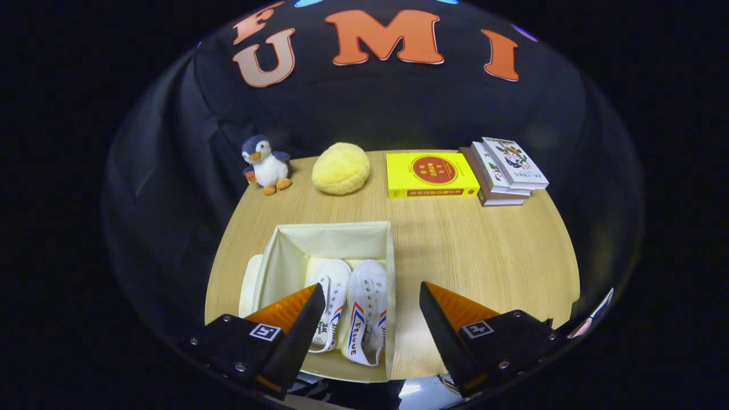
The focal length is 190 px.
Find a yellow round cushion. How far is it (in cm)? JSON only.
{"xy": [340, 168], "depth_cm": 47.1}
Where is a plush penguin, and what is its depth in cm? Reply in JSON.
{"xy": [266, 164], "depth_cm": 52.2}
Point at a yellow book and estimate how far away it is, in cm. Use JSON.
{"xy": [431, 175], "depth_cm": 51.8}
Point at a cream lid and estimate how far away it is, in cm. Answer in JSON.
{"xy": [249, 285], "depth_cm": 37.1}
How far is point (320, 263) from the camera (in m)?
0.387
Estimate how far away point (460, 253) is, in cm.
39.5
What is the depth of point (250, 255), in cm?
43.4
